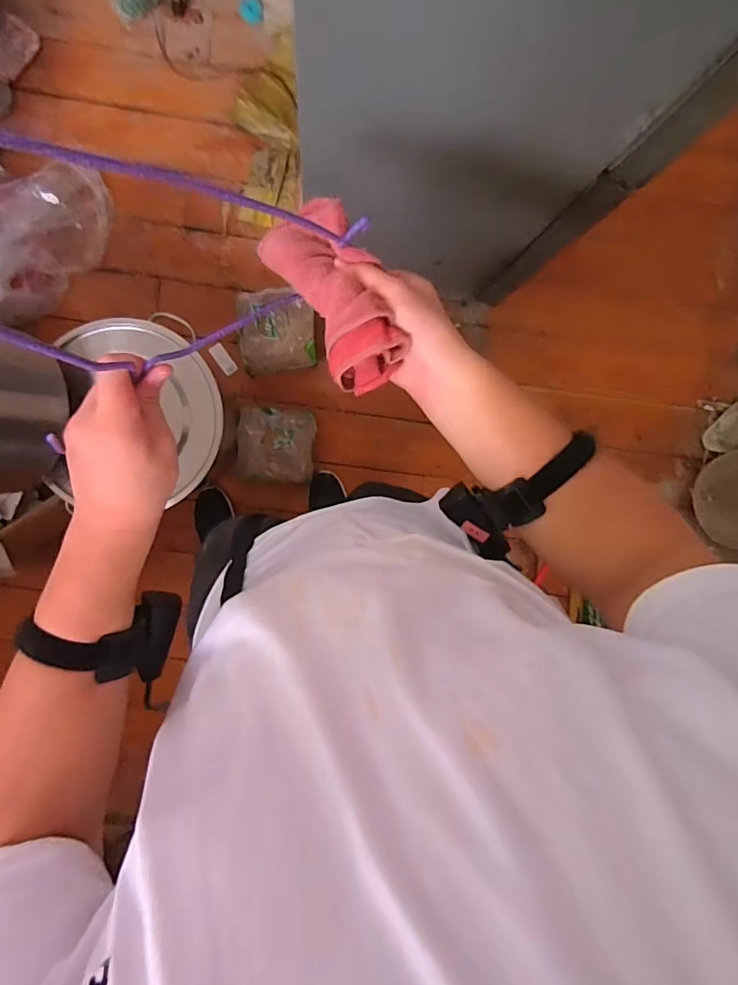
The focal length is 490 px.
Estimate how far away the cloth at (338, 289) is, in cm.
42.4
